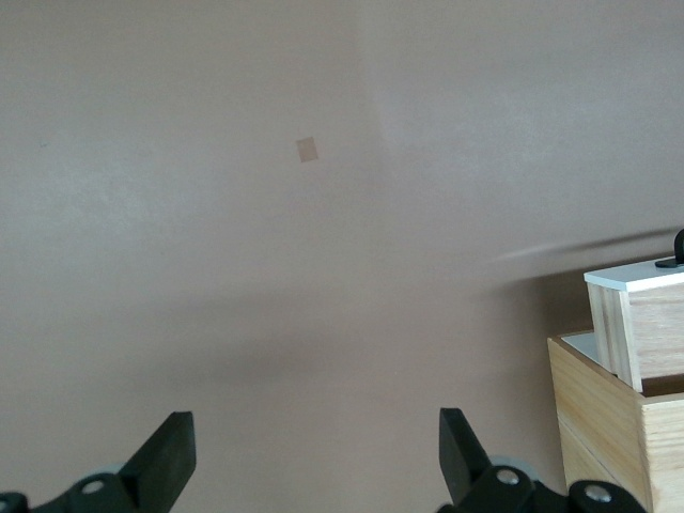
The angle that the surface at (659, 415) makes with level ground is 5°.
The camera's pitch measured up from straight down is 8°.
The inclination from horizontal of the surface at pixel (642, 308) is 13°.
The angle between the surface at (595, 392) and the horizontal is 89°.
